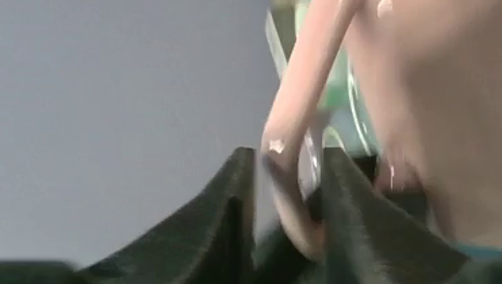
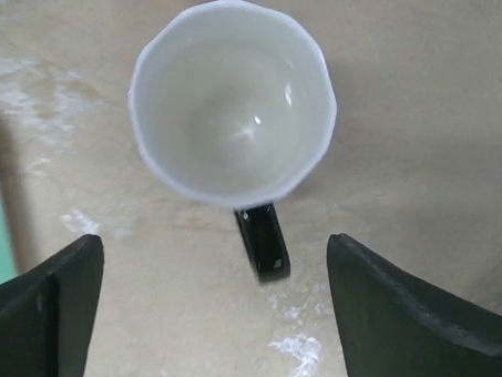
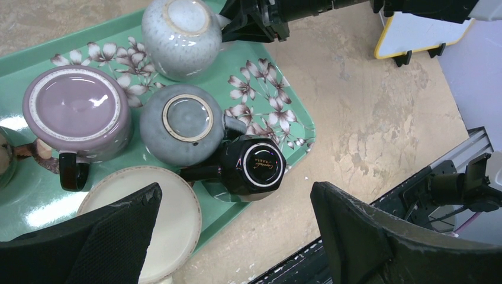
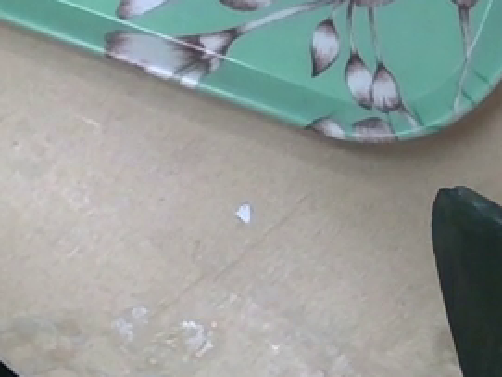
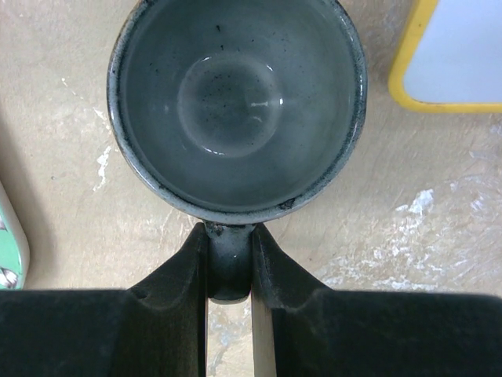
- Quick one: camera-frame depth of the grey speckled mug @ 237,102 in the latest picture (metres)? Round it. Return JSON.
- {"answer_m": 0.12}
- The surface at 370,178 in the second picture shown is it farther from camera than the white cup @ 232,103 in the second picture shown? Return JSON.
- {"answer": true}
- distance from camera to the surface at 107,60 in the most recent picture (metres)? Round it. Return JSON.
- {"answer_m": 0.19}
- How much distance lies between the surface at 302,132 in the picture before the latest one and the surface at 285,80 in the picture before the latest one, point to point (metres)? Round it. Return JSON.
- {"answer_m": 0.02}
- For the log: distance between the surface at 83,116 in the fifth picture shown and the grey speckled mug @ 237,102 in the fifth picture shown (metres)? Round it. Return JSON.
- {"answer_m": 0.12}
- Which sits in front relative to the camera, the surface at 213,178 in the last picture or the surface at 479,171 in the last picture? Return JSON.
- {"answer": "surface at 213,178 in the last picture"}
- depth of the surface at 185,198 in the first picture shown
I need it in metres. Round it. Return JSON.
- {"answer_m": 0.85}
